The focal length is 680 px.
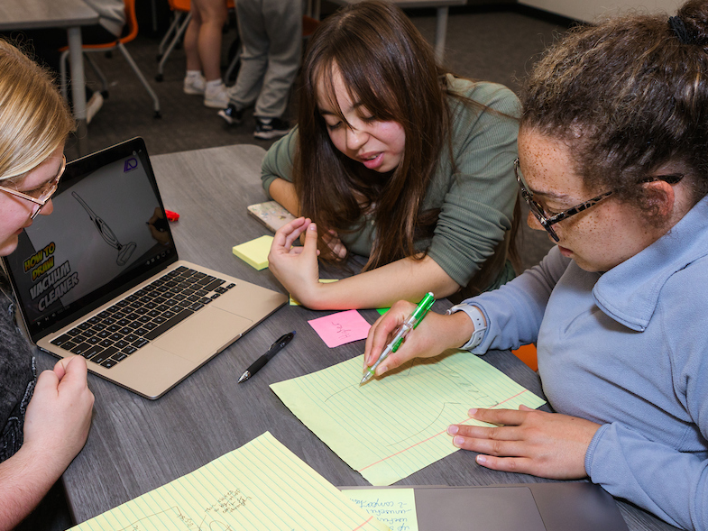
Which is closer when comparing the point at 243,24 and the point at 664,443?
the point at 664,443

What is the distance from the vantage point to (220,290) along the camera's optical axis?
1.22 meters

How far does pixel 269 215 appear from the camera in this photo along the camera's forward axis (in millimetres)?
1478

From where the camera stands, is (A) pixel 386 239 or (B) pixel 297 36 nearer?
(A) pixel 386 239

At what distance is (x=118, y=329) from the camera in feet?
3.59

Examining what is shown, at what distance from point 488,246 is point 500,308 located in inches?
7.0

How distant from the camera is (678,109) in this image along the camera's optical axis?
759 mm

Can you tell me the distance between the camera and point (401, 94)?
1249 mm

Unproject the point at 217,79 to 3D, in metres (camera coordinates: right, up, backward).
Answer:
(-0.91, 1.24, -4.47)

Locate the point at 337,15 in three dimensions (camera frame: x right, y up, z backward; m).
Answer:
(-0.03, 0.48, -1.30)

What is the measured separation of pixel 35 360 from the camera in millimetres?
1017

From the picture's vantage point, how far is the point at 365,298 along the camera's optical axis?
122cm

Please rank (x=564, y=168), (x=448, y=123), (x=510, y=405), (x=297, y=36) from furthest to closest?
(x=297, y=36) → (x=448, y=123) → (x=510, y=405) → (x=564, y=168)

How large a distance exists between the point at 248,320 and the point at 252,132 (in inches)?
127

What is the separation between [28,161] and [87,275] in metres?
0.33

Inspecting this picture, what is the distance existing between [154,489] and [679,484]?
621 millimetres

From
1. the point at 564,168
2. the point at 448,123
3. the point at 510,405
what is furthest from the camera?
the point at 448,123

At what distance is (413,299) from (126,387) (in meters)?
0.53

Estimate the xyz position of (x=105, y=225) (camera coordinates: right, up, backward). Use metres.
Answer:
(-0.42, 0.07, -1.13)

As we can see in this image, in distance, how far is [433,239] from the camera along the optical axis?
1.34 meters

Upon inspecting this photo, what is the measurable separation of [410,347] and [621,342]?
0.30m

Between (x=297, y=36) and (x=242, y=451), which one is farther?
(x=297, y=36)

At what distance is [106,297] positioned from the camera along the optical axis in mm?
1148
